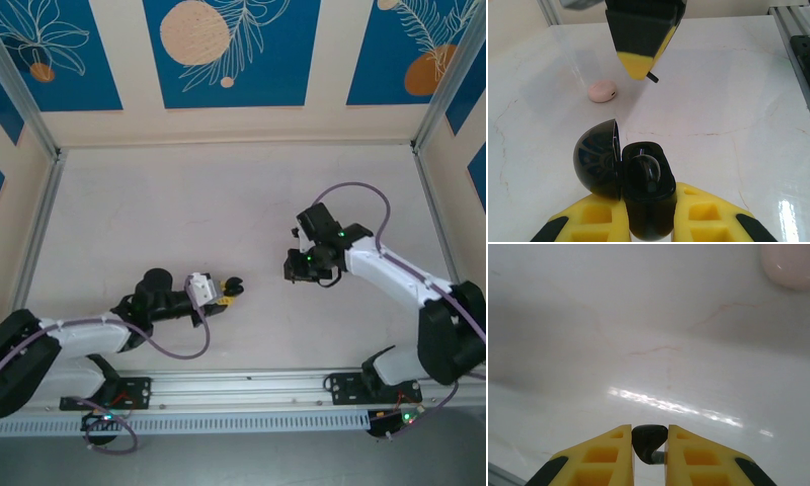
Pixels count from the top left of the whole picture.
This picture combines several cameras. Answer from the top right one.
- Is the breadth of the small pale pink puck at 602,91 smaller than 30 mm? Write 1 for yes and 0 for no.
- 0
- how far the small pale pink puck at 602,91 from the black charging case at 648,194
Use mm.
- roughly 274 mm
